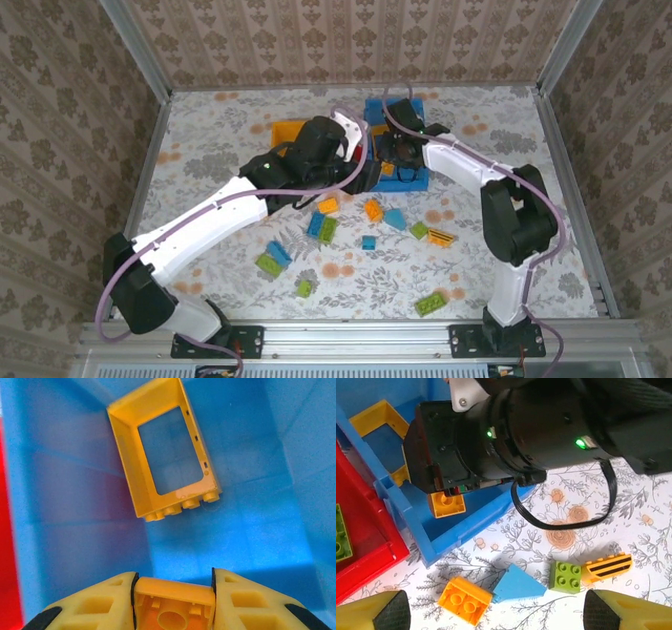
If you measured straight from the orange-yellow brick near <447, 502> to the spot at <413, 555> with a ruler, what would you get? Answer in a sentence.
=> The vector from the orange-yellow brick near <447, 502> to the spot at <413, 555> has a length of 0.108 m.
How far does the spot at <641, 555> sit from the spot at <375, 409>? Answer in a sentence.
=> The spot at <375, 409> and the spot at <641, 555> are 0.399 m apart.
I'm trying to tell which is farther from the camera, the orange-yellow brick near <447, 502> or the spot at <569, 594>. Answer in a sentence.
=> Of the orange-yellow brick near <447, 502> and the spot at <569, 594>, the more remote from the camera is the spot at <569, 594>.
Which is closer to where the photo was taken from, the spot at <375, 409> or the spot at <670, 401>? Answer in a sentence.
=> Of the spot at <375, 409> and the spot at <670, 401>, the lower depth value goes to the spot at <670, 401>.
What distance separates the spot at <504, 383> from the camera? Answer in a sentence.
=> In camera coordinates, the spot at <504, 383> has a depth of 0.127 m.
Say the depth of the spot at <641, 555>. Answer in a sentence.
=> The spot at <641, 555> appears at a camera distance of 0.406 m.
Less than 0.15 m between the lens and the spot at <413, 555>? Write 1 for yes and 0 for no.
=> 0
